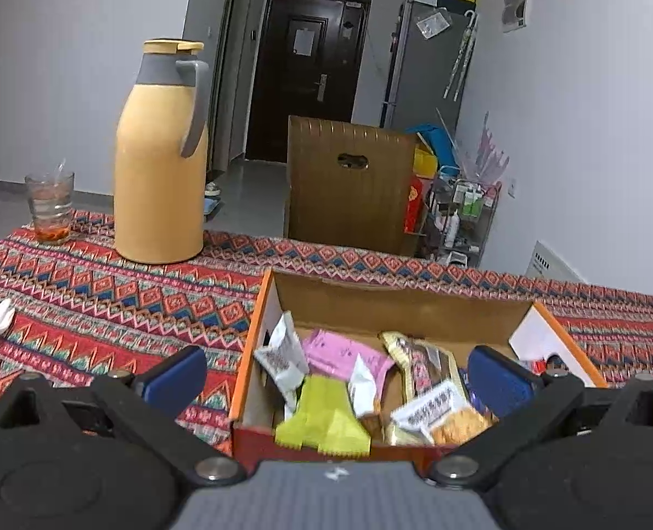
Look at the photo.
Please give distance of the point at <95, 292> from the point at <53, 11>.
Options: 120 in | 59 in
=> 120 in
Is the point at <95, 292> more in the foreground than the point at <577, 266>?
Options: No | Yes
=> Yes
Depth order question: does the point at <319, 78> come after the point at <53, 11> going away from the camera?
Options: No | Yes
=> Yes
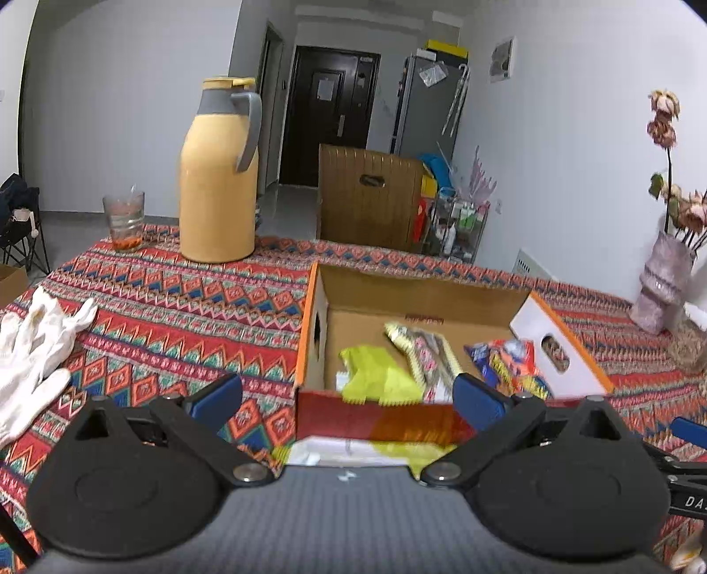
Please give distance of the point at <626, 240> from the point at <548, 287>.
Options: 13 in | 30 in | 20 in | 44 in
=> 20 in
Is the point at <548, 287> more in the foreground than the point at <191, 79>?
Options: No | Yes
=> Yes
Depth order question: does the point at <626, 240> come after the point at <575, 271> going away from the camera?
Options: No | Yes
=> No
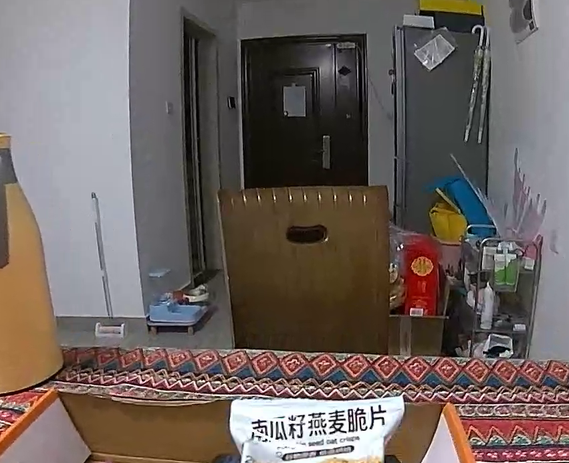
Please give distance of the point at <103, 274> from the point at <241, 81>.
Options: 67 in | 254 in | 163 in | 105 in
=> 105 in
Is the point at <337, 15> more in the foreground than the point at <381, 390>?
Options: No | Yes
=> No
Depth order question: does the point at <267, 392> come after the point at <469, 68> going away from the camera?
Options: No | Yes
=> No
